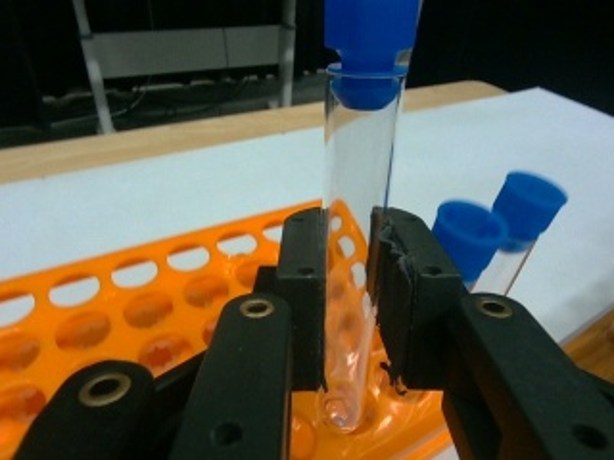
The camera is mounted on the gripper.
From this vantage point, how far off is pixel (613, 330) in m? The camera is 0.203 m from pixel (613, 330).
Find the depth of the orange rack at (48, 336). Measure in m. The camera is 0.144 m from the orange rack at (48, 336).
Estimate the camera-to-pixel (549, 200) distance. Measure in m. Approximately 0.105 m.
